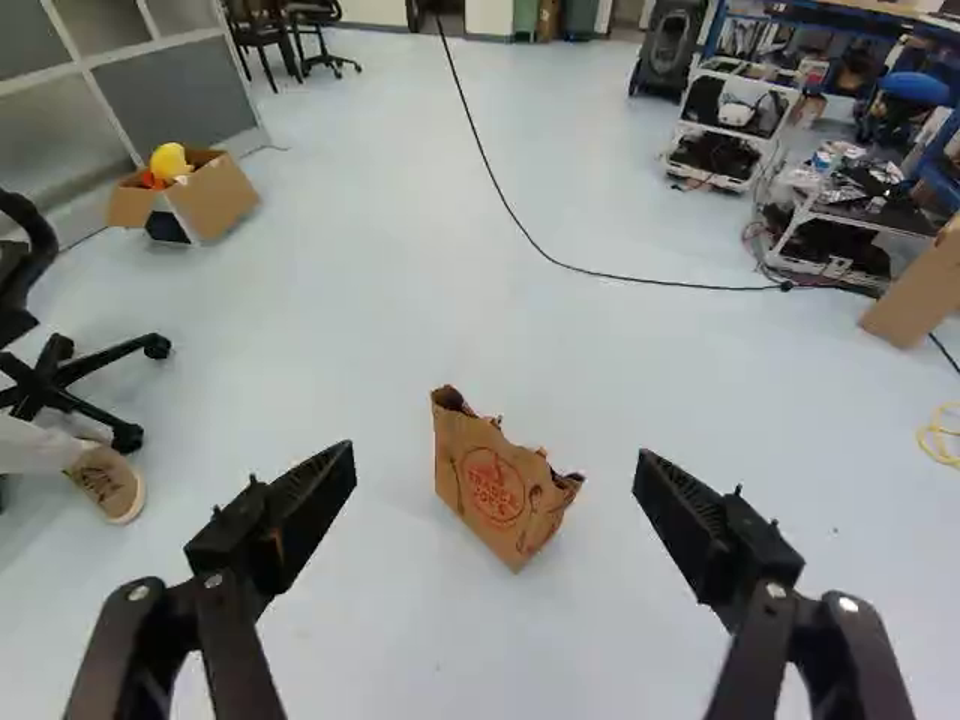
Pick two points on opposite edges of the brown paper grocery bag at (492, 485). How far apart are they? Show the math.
Actual span ≈ 32.1 cm
Edge pixels: (435, 446), (555, 528)
Span in pixels = √((555 - 435)² + (528 - 446)²) = 145 px
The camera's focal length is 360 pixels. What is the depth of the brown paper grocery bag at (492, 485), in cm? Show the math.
Distance from the camera = focal length × actual span / span in pixels = 360 × 32.1 / 145 = 79.7 cm
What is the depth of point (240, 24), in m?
3.185
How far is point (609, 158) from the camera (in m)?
2.557
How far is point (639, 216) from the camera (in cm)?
203.1
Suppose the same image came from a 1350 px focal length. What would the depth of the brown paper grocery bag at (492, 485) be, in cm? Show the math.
Distance from the camera = focal length × actual span / span in pixels = 1350 × 32.1 / 145 = 298.9 cm
